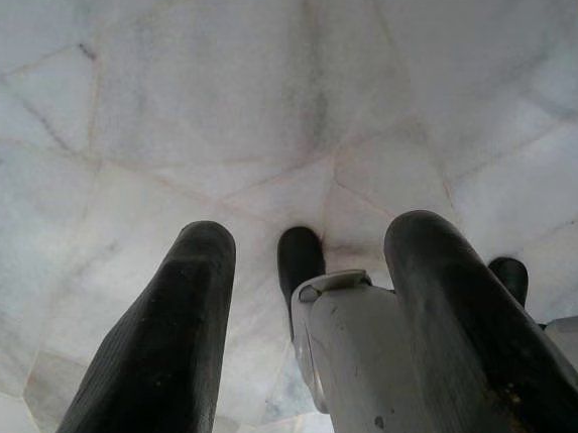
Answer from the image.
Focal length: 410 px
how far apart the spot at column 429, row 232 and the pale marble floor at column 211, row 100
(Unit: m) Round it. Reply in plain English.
The Euclidean distance from the spot at column 429, row 232 to the pale marble floor at column 211, row 100 measures 0.57 metres.
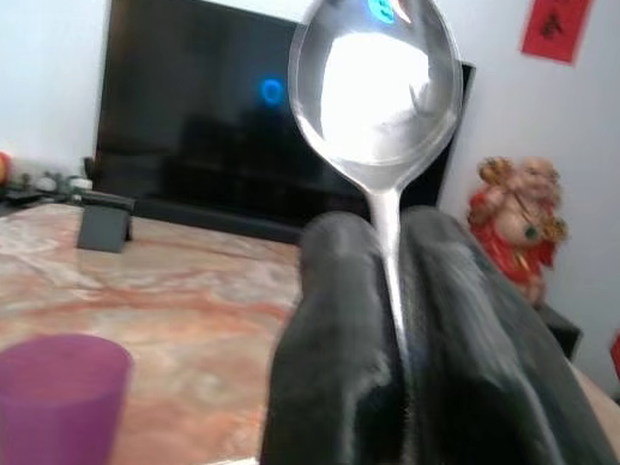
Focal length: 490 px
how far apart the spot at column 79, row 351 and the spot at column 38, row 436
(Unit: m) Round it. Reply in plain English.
The Euclidean distance from the spot at column 79, row 351 to the spot at column 38, row 436 measures 0.06 metres.
